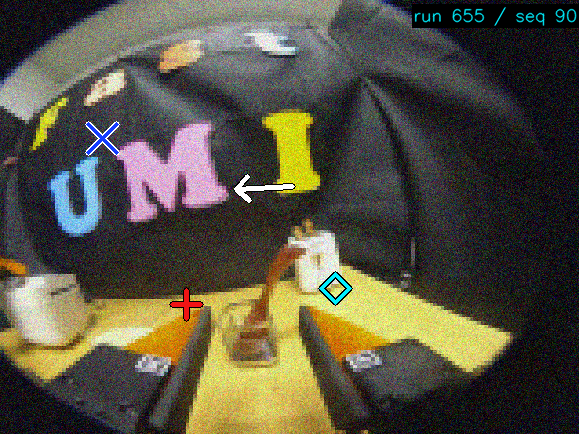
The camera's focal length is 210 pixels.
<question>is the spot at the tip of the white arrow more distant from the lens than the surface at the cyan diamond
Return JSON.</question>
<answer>{"answer": true}</answer>
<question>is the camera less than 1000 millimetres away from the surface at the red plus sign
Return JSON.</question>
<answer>{"answer": true}</answer>
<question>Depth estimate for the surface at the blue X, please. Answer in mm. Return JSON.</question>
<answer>{"answer_mm": 467}</answer>
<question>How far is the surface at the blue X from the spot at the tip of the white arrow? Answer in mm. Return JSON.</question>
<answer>{"answer_mm": 602}</answer>
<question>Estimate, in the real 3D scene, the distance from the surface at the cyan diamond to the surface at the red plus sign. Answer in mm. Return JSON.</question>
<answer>{"answer_mm": 485}</answer>
